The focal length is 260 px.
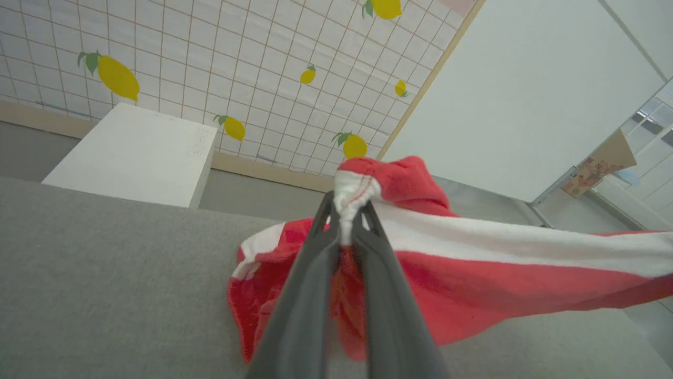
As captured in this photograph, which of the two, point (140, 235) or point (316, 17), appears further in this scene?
point (316, 17)

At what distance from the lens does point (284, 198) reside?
2.552ft

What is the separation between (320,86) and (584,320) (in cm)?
63.8

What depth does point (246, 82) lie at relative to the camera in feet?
1.918

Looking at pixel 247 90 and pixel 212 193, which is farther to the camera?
pixel 212 193

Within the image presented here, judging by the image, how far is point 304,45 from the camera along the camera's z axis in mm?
552

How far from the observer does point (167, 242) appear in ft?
0.610

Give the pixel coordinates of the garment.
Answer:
(473,273)

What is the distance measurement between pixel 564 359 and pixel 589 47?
1.045m

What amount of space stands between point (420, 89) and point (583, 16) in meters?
0.610

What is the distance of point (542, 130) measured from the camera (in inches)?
41.00

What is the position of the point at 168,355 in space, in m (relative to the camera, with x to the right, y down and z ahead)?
(-0.092, 0.098, 0.136)

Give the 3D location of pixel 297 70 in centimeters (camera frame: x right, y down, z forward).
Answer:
(-8.6, -24.9, 58.6)

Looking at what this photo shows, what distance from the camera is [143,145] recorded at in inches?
20.29

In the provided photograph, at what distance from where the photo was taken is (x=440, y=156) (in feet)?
3.457

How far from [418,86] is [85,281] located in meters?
0.699

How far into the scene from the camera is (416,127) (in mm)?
931

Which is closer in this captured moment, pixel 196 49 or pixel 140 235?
pixel 140 235
